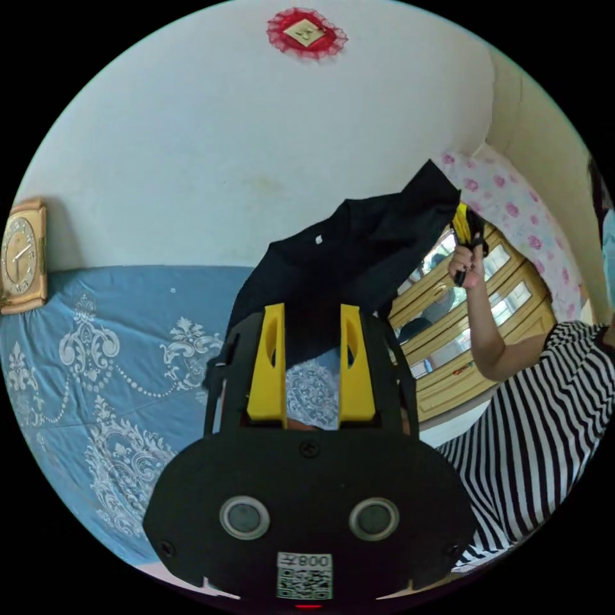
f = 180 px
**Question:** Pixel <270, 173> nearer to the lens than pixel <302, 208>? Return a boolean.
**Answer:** true

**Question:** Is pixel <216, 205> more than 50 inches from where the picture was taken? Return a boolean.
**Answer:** false

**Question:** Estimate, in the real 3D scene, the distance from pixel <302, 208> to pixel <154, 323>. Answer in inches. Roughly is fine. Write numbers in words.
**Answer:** thirty-eight inches

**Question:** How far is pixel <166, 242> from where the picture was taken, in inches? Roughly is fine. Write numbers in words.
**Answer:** twenty-five inches

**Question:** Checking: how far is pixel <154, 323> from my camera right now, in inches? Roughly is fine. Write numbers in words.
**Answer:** twenty-two inches

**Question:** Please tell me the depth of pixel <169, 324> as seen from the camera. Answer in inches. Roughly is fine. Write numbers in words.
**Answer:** twenty-four inches

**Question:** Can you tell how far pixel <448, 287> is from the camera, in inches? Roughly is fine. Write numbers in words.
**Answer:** fifty-four inches

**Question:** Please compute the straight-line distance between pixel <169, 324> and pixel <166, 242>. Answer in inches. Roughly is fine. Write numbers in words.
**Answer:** fifteen inches

